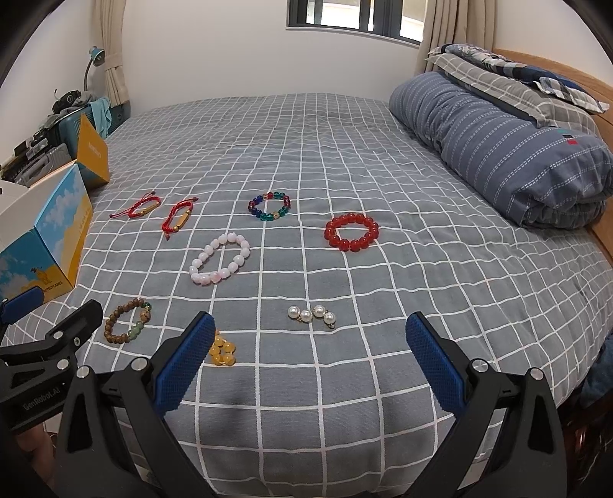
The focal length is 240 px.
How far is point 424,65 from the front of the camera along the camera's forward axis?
2.629ft

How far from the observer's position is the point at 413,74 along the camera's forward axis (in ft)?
2.962

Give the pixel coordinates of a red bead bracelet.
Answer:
[351, 231]

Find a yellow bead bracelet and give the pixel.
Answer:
(222,351)

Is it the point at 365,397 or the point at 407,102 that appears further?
the point at 407,102

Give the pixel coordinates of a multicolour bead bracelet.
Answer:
[269, 205]

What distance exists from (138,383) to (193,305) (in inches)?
6.99

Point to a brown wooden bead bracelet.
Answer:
(128, 321)

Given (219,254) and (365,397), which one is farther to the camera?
(219,254)

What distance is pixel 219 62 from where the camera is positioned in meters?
0.847

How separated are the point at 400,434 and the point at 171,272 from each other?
28.4 cm

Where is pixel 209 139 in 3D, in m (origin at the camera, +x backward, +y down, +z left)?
(-0.642, -0.350, 0.330)

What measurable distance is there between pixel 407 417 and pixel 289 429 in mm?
93

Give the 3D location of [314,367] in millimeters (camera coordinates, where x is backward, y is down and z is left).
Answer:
(-179, 97, -2)

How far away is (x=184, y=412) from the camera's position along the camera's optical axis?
0.133m

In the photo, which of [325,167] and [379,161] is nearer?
[325,167]

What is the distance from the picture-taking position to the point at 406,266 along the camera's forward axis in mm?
271

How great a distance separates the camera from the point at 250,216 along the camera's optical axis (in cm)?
33.0

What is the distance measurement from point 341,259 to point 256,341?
0.138m

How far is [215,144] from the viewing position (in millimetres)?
598

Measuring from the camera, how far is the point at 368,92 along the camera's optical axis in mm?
997

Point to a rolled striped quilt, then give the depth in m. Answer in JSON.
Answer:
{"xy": [505, 153], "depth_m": 0.325}

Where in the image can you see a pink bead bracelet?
(221, 258)
